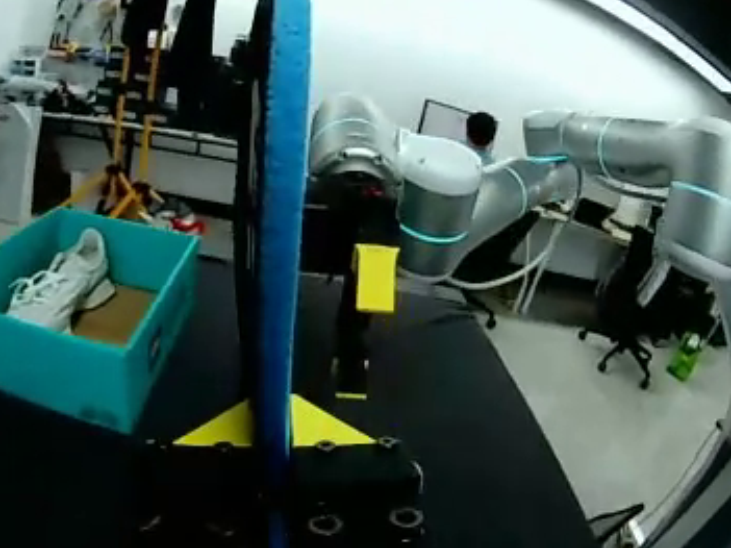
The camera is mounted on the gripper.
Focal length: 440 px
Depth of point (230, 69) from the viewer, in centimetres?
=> about 238.7 cm
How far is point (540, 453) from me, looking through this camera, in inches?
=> about 26.4 in
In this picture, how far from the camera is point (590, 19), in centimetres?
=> about 290.3 cm
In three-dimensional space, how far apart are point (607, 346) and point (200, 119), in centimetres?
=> about 332.1 cm
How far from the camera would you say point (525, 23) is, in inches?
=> about 113.4 in
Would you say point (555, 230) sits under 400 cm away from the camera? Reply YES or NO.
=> YES
